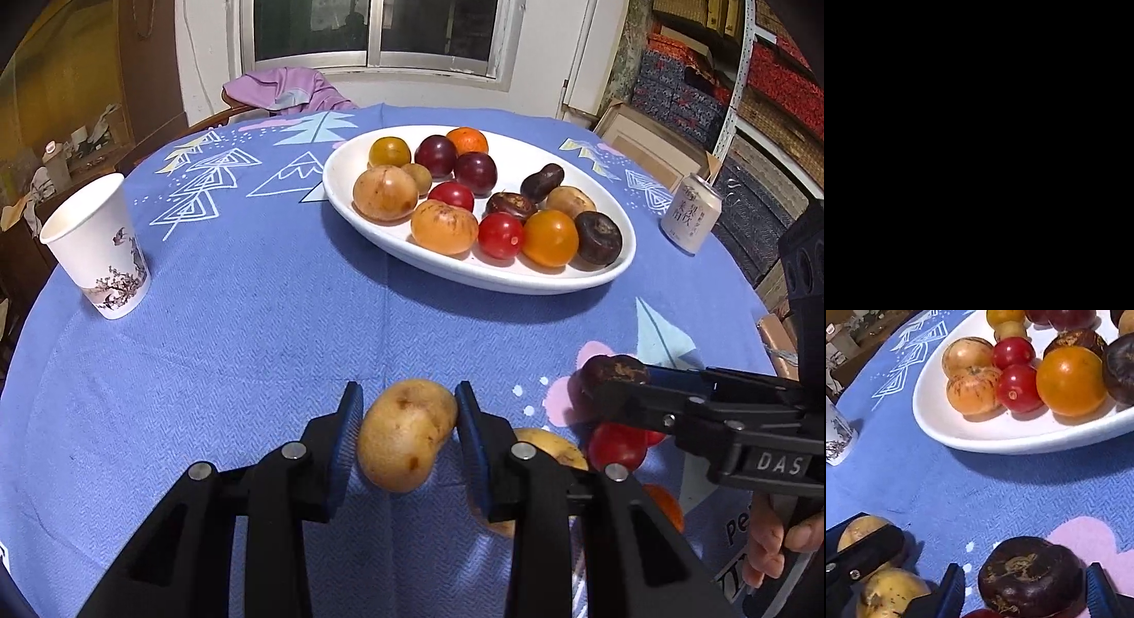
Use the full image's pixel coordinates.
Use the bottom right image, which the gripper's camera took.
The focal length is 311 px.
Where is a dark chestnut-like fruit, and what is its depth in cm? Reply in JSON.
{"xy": [1030, 585], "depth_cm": 10.5}
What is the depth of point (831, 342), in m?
1.040
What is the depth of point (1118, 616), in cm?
8.5
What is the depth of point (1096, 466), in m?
0.157
